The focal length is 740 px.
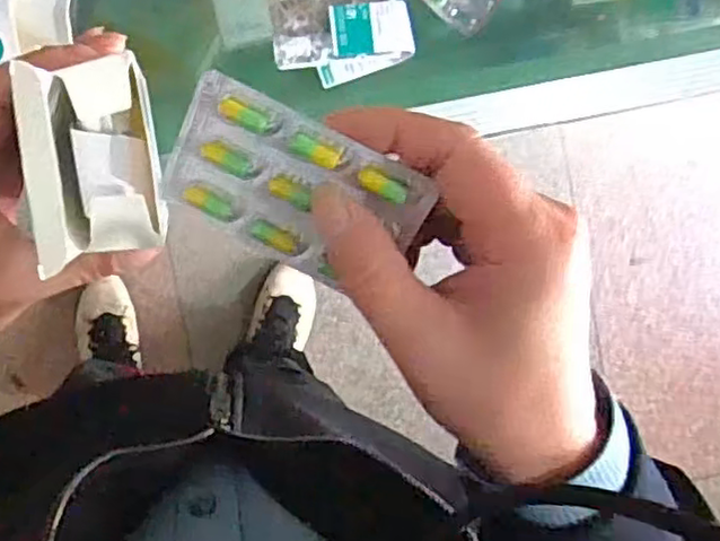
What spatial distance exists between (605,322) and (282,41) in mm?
1181

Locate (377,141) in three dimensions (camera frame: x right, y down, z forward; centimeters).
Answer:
(0.5, -4.4, 24.9)

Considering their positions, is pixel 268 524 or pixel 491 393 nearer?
pixel 491 393

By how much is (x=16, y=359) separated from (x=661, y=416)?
1254 millimetres

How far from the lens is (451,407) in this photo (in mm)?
252

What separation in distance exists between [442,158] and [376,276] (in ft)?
0.14

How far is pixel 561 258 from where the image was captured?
0.778 ft

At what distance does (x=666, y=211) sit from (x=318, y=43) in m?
1.19

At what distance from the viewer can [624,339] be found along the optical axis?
1.55 m

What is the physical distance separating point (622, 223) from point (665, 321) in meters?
0.23

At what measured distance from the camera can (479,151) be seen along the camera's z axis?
0.24m

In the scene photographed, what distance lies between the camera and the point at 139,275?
1339 mm

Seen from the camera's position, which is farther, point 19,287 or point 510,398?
point 19,287

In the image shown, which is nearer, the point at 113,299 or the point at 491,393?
the point at 491,393

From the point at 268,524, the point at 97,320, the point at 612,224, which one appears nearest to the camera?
the point at 268,524

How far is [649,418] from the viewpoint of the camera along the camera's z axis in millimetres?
1616

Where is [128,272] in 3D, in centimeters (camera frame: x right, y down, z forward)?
(-42.6, 0.4, 131.8)

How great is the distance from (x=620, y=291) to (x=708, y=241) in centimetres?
21.0

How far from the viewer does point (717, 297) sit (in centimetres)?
159.1

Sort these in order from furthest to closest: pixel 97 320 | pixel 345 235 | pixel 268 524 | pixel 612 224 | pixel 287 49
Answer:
pixel 612 224 > pixel 97 320 > pixel 287 49 > pixel 268 524 > pixel 345 235

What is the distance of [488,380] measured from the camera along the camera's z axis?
250 millimetres

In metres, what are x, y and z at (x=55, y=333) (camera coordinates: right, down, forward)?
(-0.536, 0.112, 1.260)

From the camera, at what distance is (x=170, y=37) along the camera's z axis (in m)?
0.88
